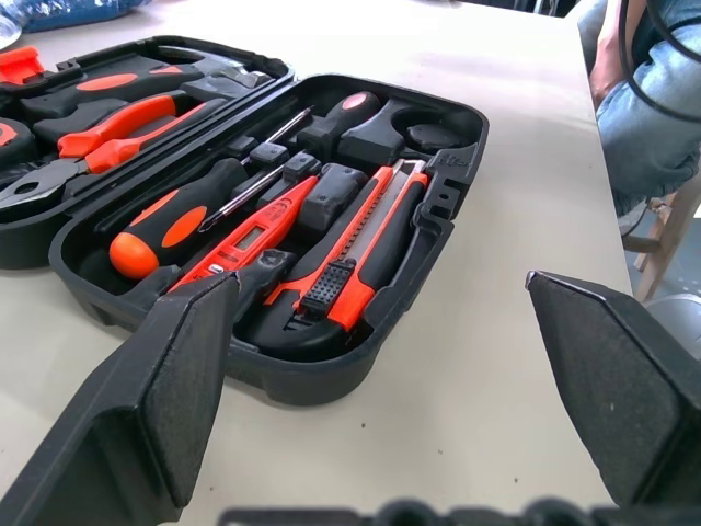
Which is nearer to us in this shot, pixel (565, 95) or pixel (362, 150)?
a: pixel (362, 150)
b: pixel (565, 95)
a: pixel (362, 150)
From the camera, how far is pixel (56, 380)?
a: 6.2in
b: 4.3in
a: 6.2in
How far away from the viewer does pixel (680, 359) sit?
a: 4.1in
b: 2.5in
b: 2.5in
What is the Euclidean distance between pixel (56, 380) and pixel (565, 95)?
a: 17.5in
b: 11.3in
a: 17.5in
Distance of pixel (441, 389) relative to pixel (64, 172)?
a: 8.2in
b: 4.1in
a: 8.2in
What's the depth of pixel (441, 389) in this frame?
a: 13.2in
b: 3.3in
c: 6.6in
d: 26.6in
c: 6.6in
